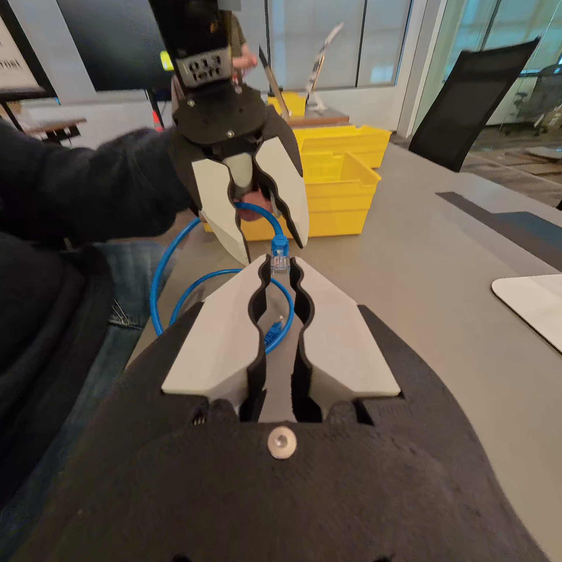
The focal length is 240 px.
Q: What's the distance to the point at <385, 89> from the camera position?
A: 166.6 inches.
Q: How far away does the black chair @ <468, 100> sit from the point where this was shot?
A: 40.2 inches.
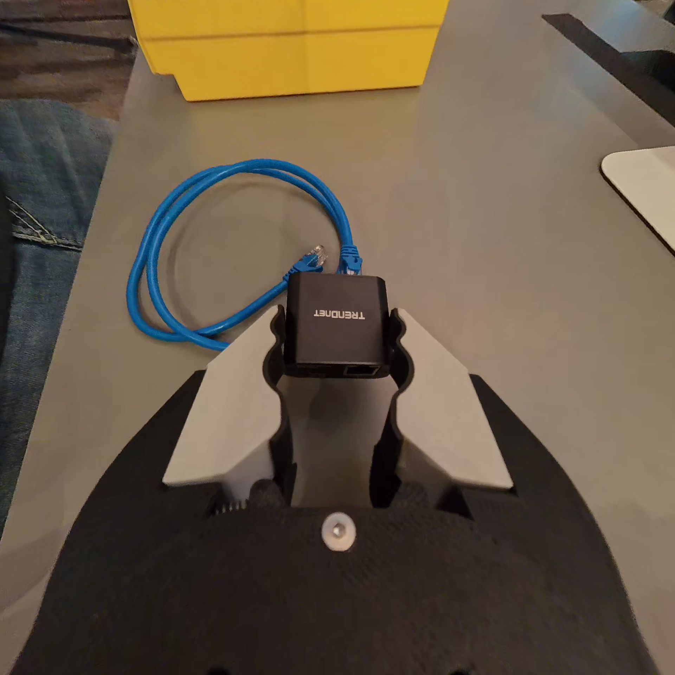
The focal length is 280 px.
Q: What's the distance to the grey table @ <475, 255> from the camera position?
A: 8.7 inches.
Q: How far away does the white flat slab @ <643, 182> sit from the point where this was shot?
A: 10.1 inches.
